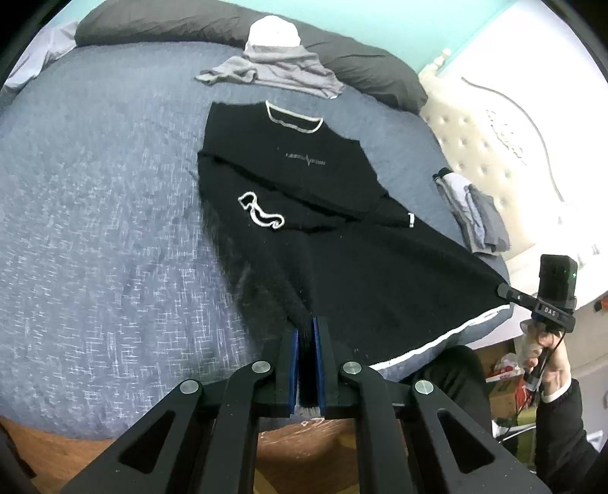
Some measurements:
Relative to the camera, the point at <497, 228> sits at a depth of 607 mm.
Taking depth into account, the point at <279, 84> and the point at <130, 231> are 661 mm apart.
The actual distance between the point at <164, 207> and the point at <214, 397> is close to 309 mm.
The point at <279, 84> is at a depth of 611 mm.
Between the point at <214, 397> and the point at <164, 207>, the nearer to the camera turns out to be the point at <214, 397>.
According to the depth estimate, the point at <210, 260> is 295 mm from the camera.
